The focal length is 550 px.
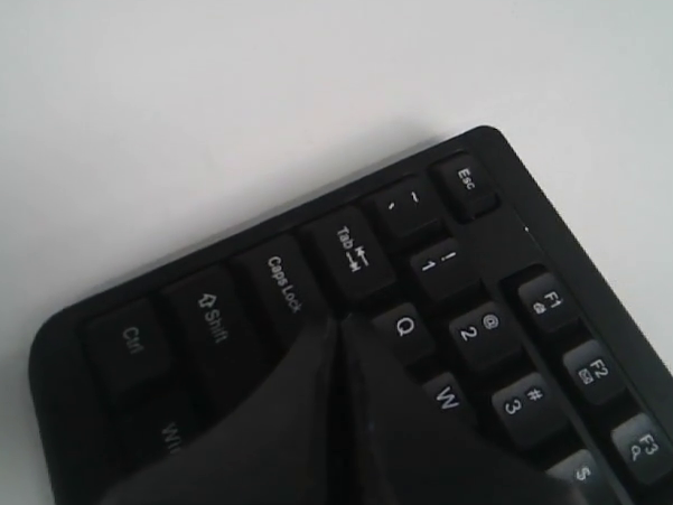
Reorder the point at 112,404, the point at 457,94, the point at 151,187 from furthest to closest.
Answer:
the point at 457,94, the point at 151,187, the point at 112,404

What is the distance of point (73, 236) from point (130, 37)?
2.73 inches

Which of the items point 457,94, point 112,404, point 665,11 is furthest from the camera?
point 665,11

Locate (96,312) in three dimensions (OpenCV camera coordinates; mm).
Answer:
(-58, 15, 135)

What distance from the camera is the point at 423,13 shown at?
19.1 centimetres

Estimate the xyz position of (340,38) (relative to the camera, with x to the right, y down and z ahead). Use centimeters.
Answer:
(0.2, -7.2, 18.5)

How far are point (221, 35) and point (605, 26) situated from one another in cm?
13.6

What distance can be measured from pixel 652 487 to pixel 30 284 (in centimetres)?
16.1

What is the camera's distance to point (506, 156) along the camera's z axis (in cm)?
15.7

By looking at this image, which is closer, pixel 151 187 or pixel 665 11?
pixel 151 187

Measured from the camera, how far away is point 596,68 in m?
0.191

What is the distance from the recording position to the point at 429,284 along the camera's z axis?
0.139 meters

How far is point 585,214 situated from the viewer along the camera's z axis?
0.172 meters

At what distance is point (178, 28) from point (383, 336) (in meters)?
0.122

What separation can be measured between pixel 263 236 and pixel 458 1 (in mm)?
117

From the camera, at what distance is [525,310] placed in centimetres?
13.9

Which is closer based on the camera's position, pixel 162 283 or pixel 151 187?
pixel 162 283

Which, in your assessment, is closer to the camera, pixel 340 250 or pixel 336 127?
pixel 340 250

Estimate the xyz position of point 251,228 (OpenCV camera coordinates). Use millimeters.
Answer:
(-22, -6, 145)

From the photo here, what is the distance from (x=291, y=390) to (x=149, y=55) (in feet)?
0.445

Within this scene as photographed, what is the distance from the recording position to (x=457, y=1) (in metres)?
0.194

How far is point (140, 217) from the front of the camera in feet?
0.519

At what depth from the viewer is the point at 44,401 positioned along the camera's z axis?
13.0 centimetres
